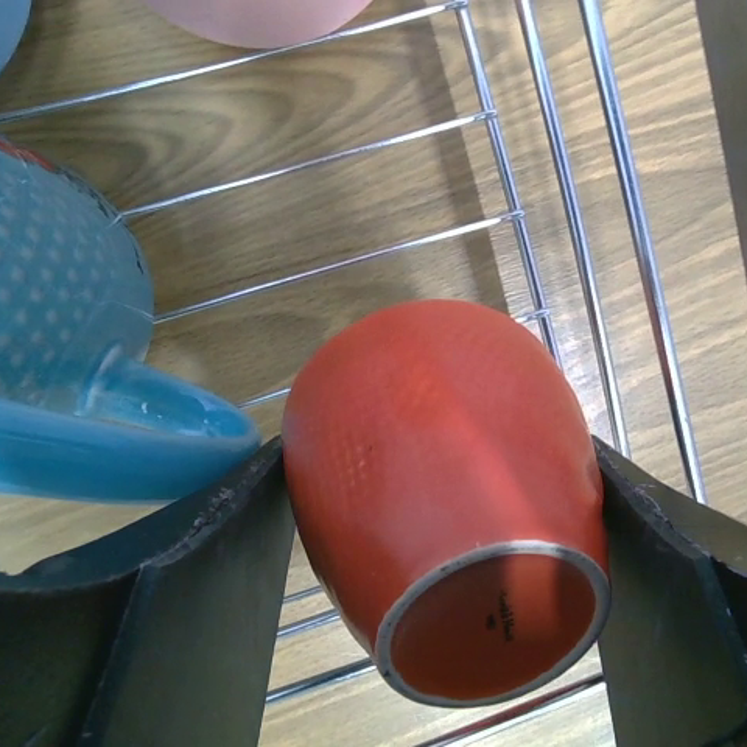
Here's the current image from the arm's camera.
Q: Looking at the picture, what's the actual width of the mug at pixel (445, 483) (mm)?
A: 58 millimeters
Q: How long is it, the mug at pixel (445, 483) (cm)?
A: 8.1 centimeters
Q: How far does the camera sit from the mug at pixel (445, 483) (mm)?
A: 101 millimeters
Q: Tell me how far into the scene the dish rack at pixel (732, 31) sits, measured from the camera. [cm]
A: 9.6 centimeters
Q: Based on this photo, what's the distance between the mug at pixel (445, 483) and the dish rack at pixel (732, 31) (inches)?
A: 3.4 inches
